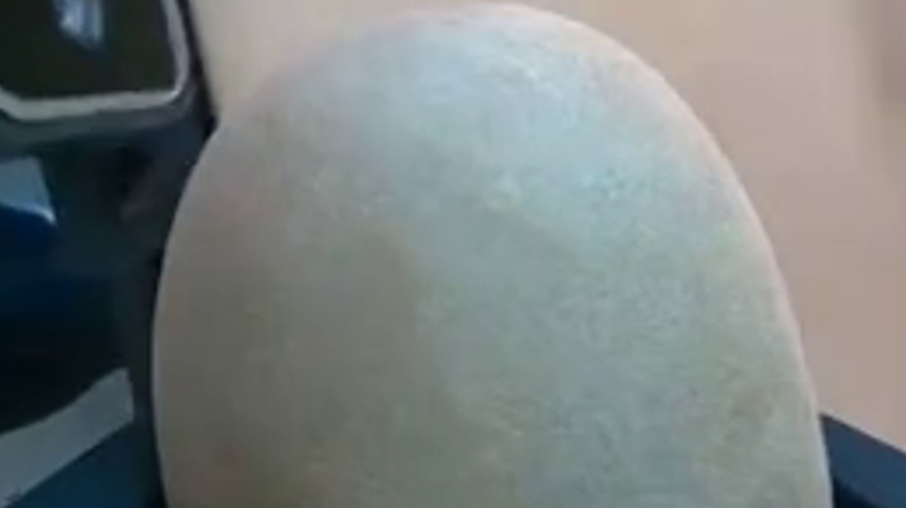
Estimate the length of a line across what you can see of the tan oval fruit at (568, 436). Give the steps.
Real size ≈ 4.6 cm
Edges: (159, 436), (820, 436)
Apparent size = 820 - 159 = 661 px
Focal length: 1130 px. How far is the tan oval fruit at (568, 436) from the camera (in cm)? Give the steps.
Depth = focal length · real size / apparent size = 1130 · 4.6 / 661 = 7.9 cm
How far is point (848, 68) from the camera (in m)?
0.133
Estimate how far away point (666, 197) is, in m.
0.077
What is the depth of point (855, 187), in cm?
13.5
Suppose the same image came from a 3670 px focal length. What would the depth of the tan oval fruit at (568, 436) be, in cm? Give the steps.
Depth = focal length · real size / apparent size = 3670 · 4.6 / 661 = 25.5 cm
